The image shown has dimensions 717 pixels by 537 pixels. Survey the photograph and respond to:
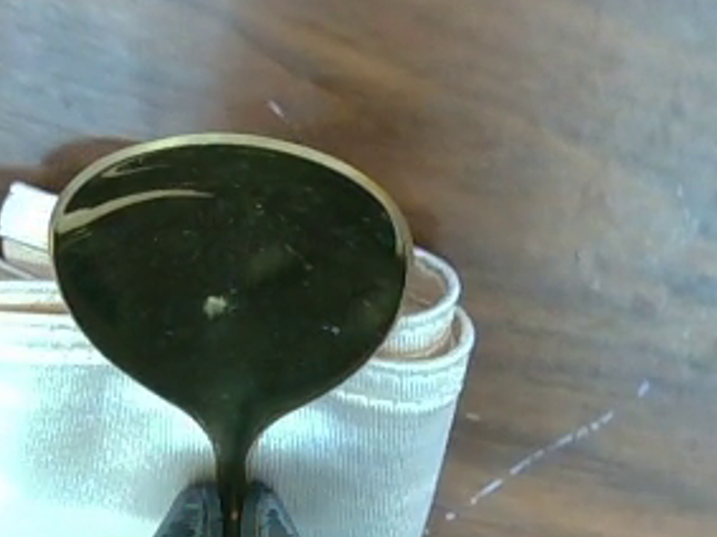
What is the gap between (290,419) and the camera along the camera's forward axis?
0.441 ft

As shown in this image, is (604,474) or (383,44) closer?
(383,44)

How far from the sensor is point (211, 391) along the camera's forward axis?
119mm

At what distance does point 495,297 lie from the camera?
145 mm

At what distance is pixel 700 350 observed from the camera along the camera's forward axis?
0.15m

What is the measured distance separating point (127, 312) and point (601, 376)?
71mm

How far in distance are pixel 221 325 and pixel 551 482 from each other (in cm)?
6.8

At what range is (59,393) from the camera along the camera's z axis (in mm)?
138

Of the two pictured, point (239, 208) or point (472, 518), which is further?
point (472, 518)

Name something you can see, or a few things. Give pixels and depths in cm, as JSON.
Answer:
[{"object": "gold spoon", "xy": [229, 277], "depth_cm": 11.6}]

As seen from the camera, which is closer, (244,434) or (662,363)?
(244,434)

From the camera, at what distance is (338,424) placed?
0.14 meters

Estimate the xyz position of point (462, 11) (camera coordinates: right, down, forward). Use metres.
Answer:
(0.012, -0.031, 0.128)

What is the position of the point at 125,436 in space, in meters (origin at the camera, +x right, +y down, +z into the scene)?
(-0.034, 0.024, 0.139)

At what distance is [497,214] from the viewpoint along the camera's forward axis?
13.9cm

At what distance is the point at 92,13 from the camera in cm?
13.1
